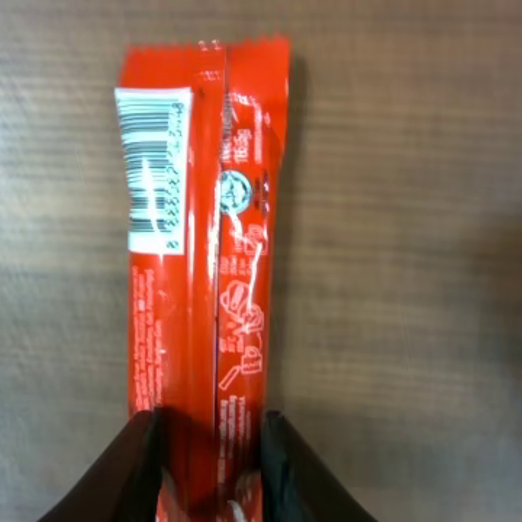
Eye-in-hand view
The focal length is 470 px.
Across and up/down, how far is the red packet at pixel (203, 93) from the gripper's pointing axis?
left: 0.001 m, then up: 0.063 m
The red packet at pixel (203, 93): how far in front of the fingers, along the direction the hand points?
0.018 m
